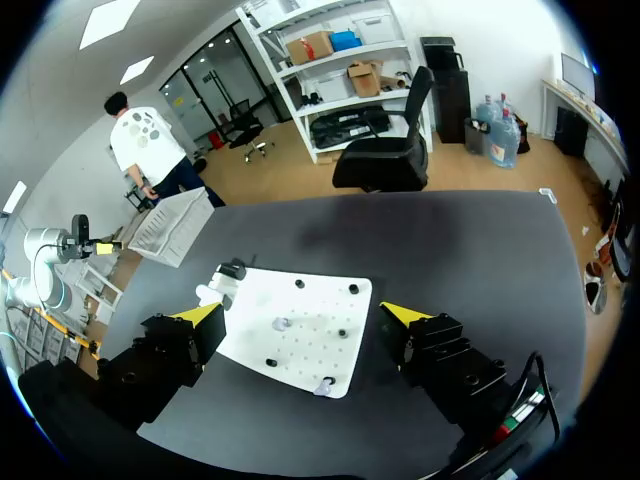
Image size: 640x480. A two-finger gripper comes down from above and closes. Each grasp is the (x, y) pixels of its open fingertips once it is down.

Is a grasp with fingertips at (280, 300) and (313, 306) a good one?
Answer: No

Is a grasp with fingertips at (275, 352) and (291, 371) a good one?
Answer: No

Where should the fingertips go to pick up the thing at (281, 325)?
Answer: [[270, 331], [299, 321]]

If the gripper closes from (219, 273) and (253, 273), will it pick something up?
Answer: Yes

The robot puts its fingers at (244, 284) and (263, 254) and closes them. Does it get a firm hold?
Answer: No

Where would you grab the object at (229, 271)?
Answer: [[229, 284], [239, 264]]

